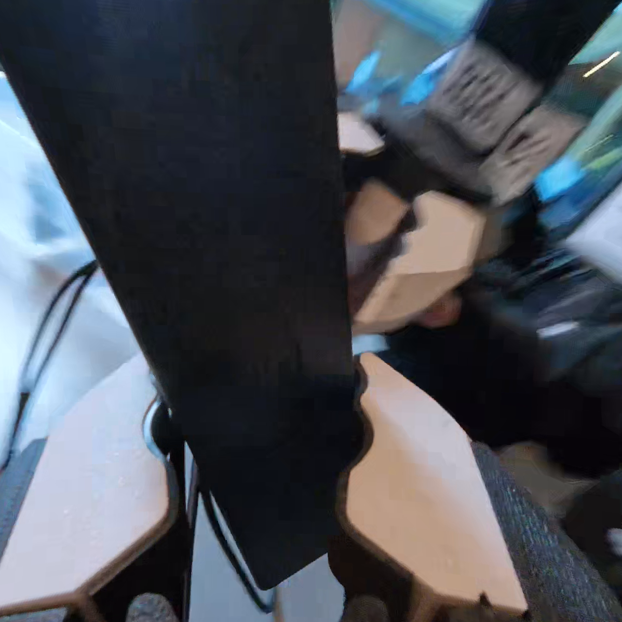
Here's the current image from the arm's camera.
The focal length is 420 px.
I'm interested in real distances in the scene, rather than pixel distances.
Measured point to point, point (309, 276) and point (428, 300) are 3 in apart.
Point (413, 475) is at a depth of 3 in.
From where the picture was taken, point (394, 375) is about 5 in away.
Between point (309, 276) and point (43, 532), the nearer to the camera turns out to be point (43, 532).
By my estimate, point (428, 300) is 6 in from the camera.
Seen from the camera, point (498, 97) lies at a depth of 9 in.
